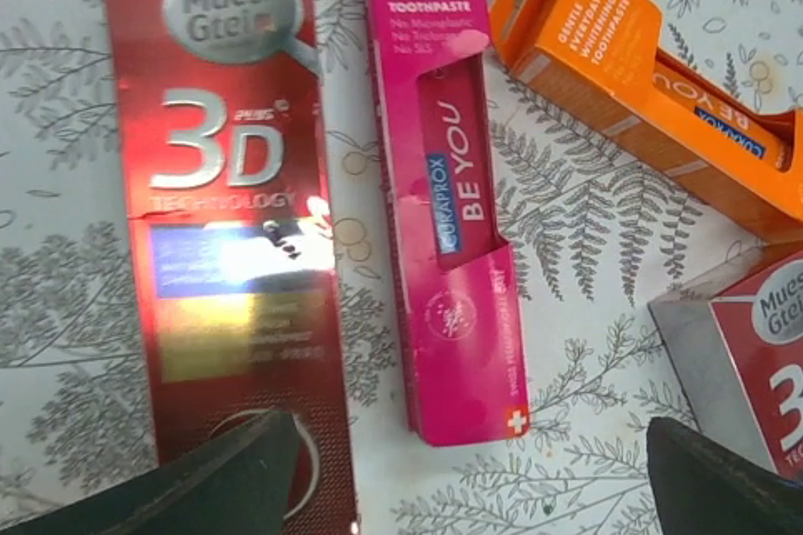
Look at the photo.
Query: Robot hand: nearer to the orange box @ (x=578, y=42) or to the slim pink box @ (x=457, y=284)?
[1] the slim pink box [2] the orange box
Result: [1] the slim pink box
